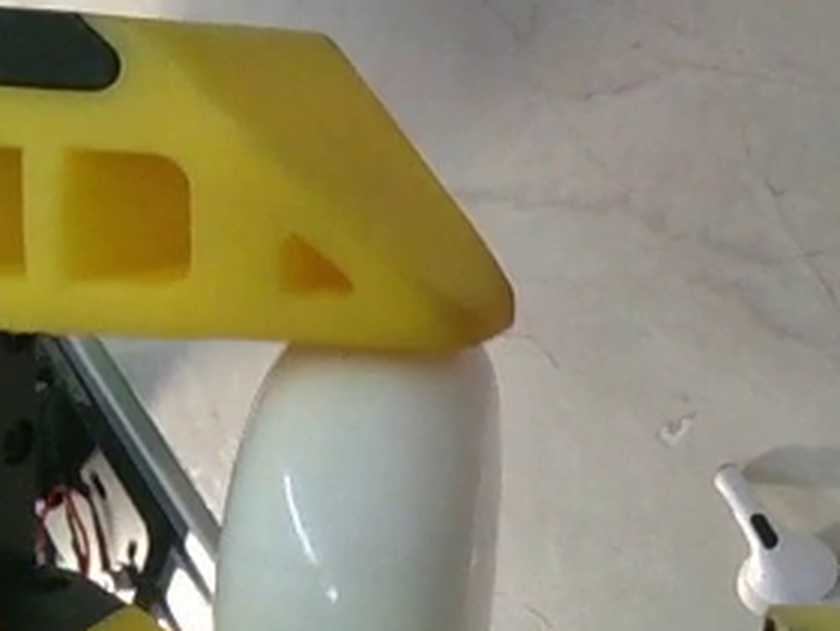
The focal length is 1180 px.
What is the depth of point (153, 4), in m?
0.450
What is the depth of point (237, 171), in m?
0.090
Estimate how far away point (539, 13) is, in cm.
29.7
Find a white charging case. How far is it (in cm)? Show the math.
Location: (351, 608)
Edge pixels: (217, 597), (489, 615)
Apparent span = sqrt((489 - 217)**2 + (615 - 597)**2) = 273 px
Real span ~ 2.1 cm
Distance = focal length * real span / apparent span = 1180 * 2.1 / 273 = 9.1 cm
